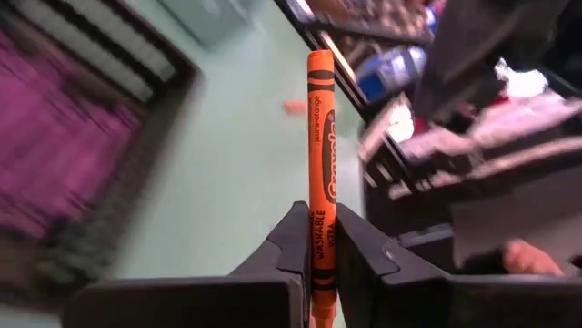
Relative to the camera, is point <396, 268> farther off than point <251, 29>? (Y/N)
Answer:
N.
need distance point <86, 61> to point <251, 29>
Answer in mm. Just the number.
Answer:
265
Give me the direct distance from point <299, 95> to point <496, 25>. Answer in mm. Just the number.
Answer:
303
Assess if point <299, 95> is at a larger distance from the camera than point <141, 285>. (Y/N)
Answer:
Y.
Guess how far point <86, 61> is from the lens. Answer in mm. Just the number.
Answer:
184
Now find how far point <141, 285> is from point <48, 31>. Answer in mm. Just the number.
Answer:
204
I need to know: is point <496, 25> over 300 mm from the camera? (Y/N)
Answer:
N.
